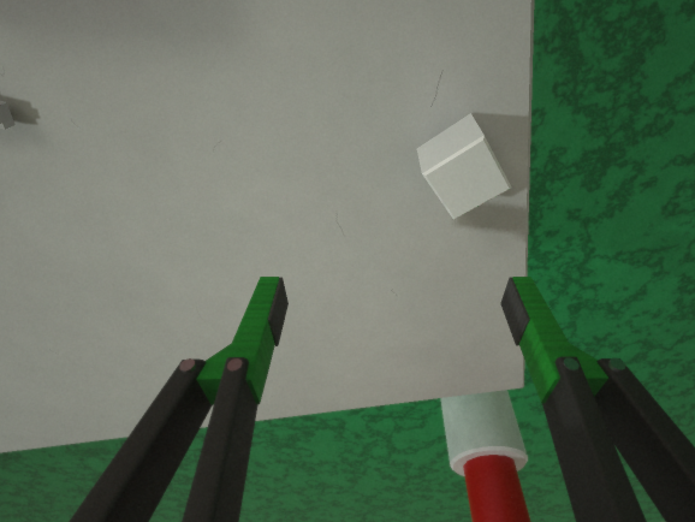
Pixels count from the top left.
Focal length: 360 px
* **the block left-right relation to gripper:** right
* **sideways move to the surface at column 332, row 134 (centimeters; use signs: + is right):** -3.1
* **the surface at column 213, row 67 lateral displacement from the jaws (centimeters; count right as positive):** -8.5
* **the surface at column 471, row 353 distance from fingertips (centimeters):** 18.8
